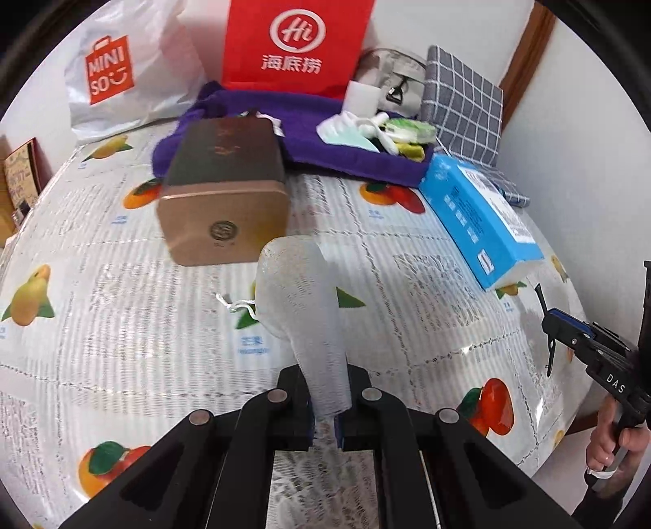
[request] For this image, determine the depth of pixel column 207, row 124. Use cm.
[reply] 16 cm.
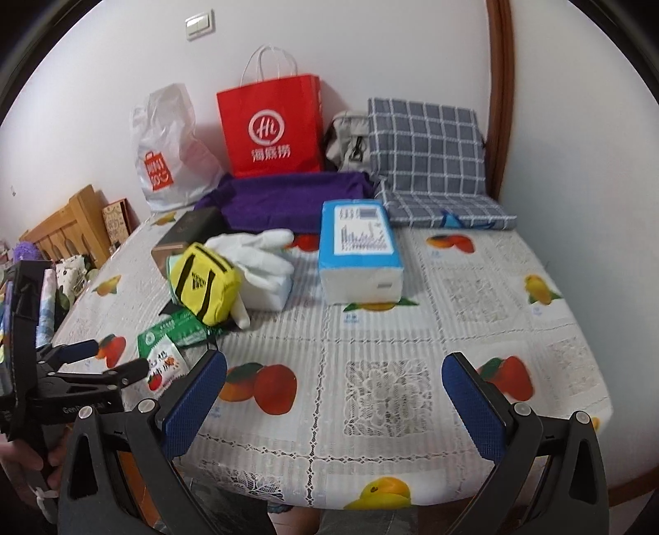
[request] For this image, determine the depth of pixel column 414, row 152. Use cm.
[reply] 46 cm.
